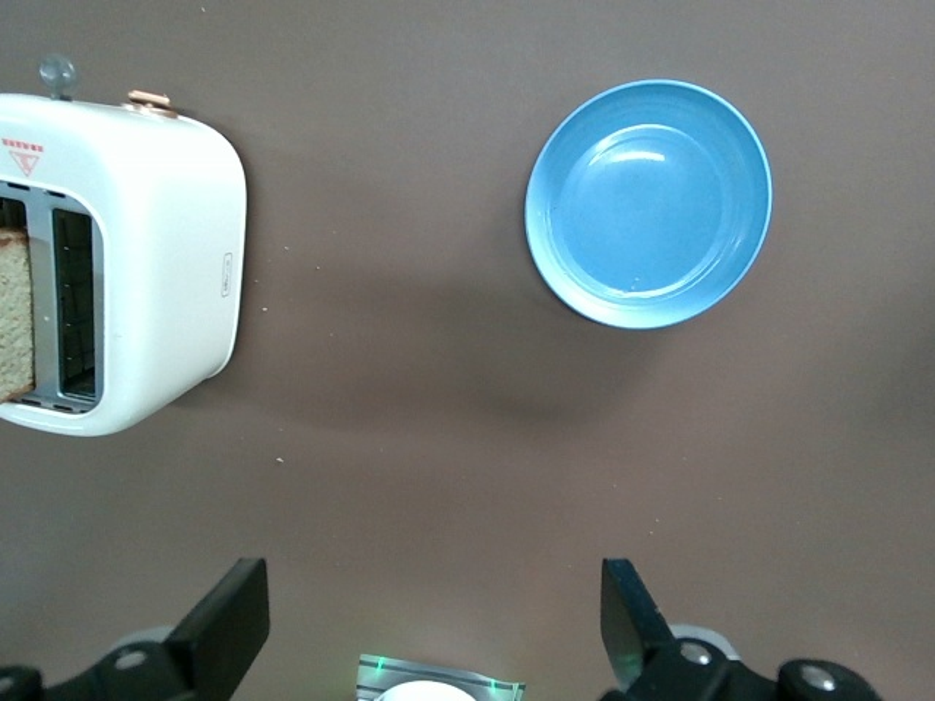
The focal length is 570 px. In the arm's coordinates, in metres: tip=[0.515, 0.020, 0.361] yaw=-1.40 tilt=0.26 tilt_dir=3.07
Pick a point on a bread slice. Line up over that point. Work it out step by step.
Bread slice: at (18, 376)
Going straight down, the gripper lands at: (485, 286)
Gap right in the picture ≈ -0.306 m
Gap up in the picture ≈ -0.018 m
Picture right, in the arm's axes = (cos(yaw), sin(yaw)) = (cos(-1.40), sin(-1.40)) = (0.170, -0.985)
Picture up, in the arm's axes = (-sin(yaw), cos(yaw)) = (0.985, 0.170)
Move = gap right · picture right + gap up · picture up = -0.306 · (0.170, -0.985) + (-0.018) · (0.985, 0.170) = (-0.070, 0.298) m
New position = tip + move = (0.515, 0.020) + (-0.070, 0.298) = (0.445, 0.318) m
Distance to move = √((-0.070)² + 0.298²) = 0.306 m
Lined up already (within 0.02 m)? 0.306 ≥ 0.02, so no
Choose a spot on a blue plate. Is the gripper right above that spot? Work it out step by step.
Blue plate: at (650, 190)
Going straight down, the gripper lands at: (485, 286)
Gap right in the picture ≈ 0.140 m
Gap up in the picture ≈ 0.081 m
Picture right, in the arm's axes = (cos(yaw), sin(yaw)) = (cos(-1.40), sin(-1.40)) = (0.170, -0.985)
Picture up, in the arm's axes = (-sin(yaw), cos(yaw)) = (0.985, 0.170)
Move = gap right · picture right + gap up · picture up = 0.140 · (0.170, -0.985) + 0.081 · (0.985, 0.170) = (0.104, -0.124) m
New position = tip + move = (0.515, 0.020) + (0.104, -0.124) = (0.619, -0.104) m
Distance to move = √(0.104² + (-0.124)²) = 0.162 m
Lined up (within 0.02 m)? 0.162 ≥ 0.02, so no
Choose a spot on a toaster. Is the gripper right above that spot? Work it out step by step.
Toaster: at (124, 193)
Going straight down, the gripper lands at: (485, 286)
Gap right in the picture ≈ -0.215 m
Gap up in the picture ≈ 0.097 m
Picture right, in the arm's axes = (cos(yaw), sin(yaw)) = (cos(-1.40), sin(-1.40)) = (0.170, -0.985)
Picture up, in the arm's axes = (-sin(yaw), cos(yaw)) = (0.985, 0.170)
Move = gap right · picture right + gap up · picture up = -0.215 · (0.170, -0.985) + 0.097 · (0.985, 0.170) = (0.059, 0.228) m
New position = tip + move = (0.515, 0.020) + (0.059, 0.228) = (0.574, 0.248) m
Distance to move = √(0.059² + 0.228²) = 0.236 m
Lined up (within 0.02 m)? 0.236 ≥ 0.02, so no
